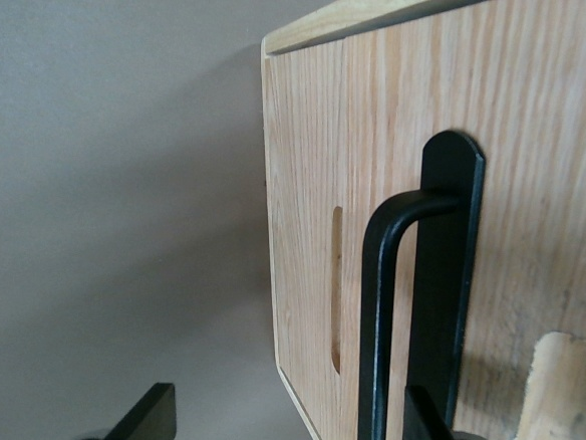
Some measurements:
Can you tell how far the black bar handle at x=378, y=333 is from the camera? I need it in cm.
about 14.1cm
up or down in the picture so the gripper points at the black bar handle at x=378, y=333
up
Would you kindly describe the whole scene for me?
A light wooden box-like object with visible grain stands against a plain grey surface. A black handle is mounted on its face, and there is a narrow slot in the wood nearby. Dark gripper fingers reach in from the bottom edge.
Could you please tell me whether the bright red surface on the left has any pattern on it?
The surface on the left is actually grey rather than bright red, and it looks plain.
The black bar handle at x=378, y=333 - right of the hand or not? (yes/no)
yes
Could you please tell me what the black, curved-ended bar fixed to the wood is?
A pull handle
